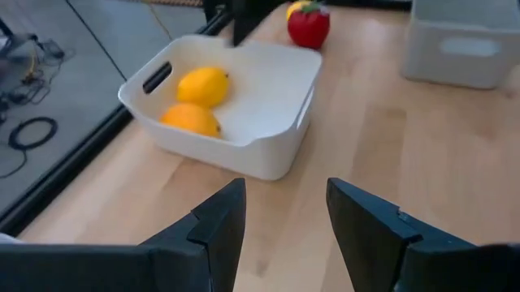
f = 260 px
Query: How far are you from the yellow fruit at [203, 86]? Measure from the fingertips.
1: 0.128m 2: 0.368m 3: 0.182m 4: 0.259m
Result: 4
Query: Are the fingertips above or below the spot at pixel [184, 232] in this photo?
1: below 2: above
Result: 2
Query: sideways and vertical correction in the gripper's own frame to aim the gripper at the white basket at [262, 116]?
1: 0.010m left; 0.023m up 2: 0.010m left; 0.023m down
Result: 2
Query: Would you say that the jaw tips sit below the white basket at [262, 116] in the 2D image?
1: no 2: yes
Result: 2
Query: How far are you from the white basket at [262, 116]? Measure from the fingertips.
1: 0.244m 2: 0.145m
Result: 1
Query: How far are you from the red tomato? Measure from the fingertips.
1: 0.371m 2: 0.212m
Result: 1
